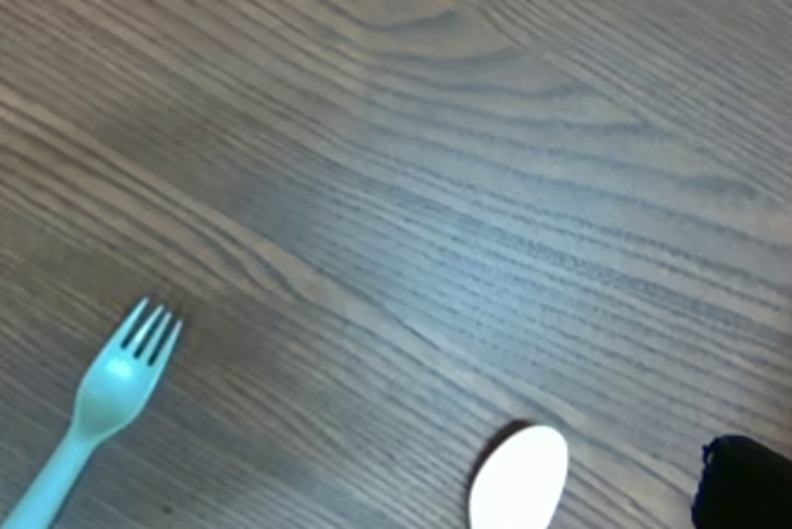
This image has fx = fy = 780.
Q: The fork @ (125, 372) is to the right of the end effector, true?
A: no
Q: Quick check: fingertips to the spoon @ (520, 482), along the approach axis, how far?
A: 15.2 cm
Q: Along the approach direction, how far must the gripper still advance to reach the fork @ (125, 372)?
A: 16.5 cm
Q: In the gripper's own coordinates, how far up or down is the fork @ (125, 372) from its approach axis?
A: down 12.2 cm
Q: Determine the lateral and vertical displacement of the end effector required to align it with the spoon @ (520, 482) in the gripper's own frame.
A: right 7.8 cm / down 16.6 cm
